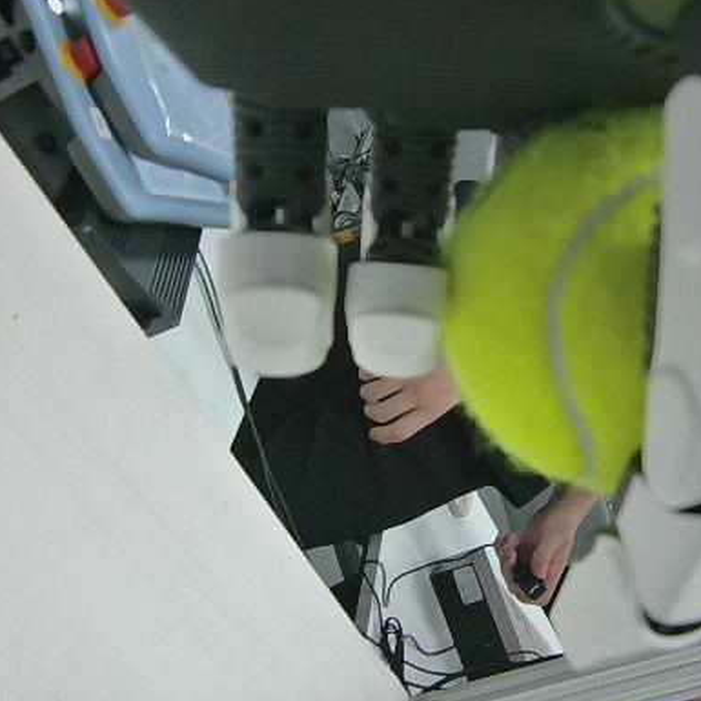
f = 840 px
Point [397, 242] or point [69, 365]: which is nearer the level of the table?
Point [69, 365].

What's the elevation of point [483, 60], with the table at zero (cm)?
34.2 cm.

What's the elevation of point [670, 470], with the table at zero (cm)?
34.5 cm.

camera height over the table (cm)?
35.1 cm.

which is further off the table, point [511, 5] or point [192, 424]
Point [511, 5].

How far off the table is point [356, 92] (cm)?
32.6 cm.

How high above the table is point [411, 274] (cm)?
31.6 cm.

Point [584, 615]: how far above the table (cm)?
32.4 cm.

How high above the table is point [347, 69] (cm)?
32.8 cm.

